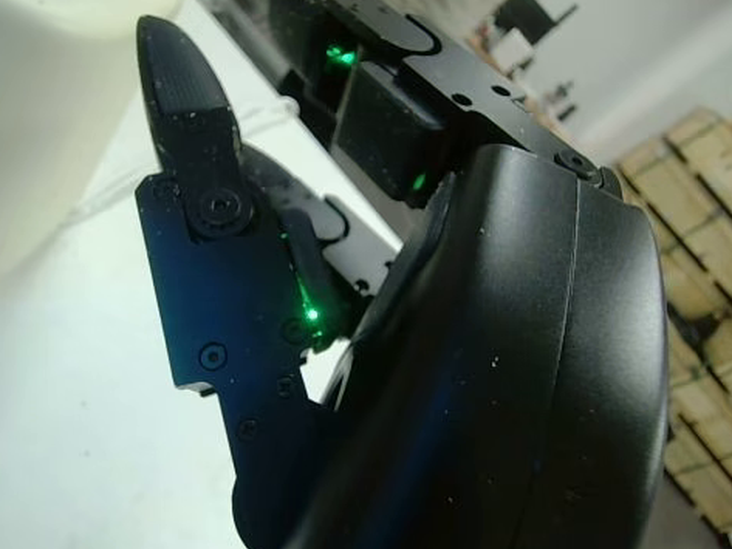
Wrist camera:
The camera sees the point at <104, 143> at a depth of 0.232 meters.
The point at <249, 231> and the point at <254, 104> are 0.524 meters apart.
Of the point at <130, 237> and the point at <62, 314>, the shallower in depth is the point at <62, 314>.
